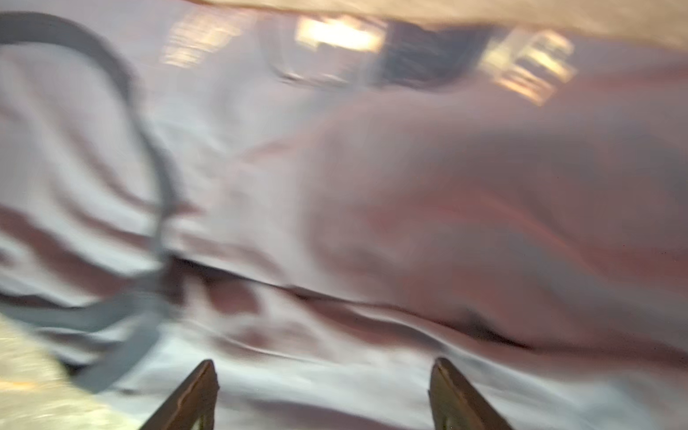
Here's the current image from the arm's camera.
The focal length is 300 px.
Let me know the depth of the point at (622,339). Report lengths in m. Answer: ~0.147 m
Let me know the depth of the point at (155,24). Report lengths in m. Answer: ~0.186 m
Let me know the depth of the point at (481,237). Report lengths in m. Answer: ~0.156 m
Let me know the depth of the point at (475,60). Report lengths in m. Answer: ~0.159 m
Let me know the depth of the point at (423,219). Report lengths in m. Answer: ~0.160 m
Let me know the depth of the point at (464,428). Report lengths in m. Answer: ~0.076 m
